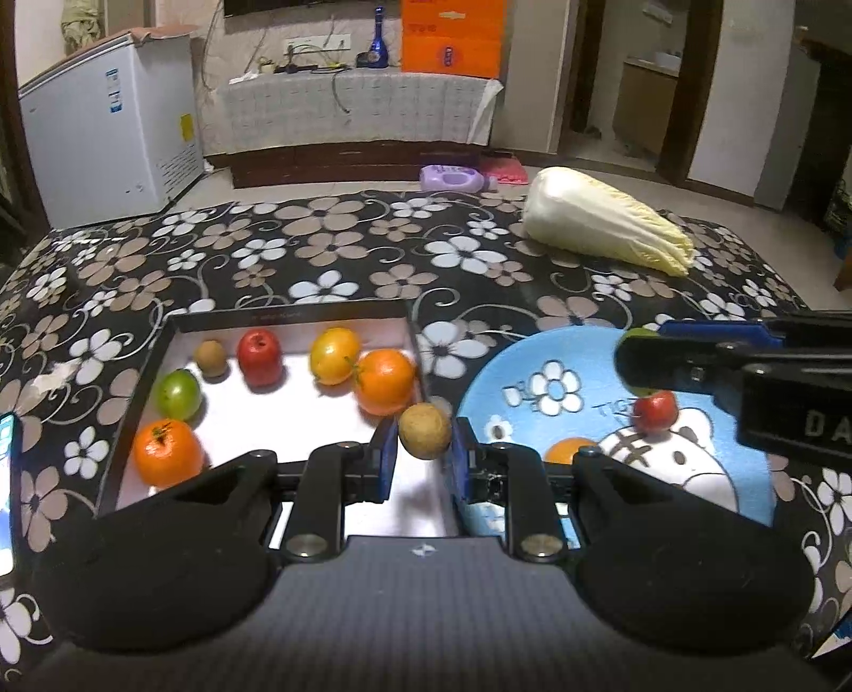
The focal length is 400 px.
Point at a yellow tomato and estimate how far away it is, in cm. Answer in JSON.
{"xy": [335, 349], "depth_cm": 24.1}
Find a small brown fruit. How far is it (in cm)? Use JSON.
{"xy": [424, 426], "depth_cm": 14.5}
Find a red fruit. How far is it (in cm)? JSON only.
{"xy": [259, 349], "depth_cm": 23.5}
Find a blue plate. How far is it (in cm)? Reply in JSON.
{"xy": [554, 387], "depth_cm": 25.3}
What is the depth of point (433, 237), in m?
0.411
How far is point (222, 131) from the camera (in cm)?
144.9
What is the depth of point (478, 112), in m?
1.488
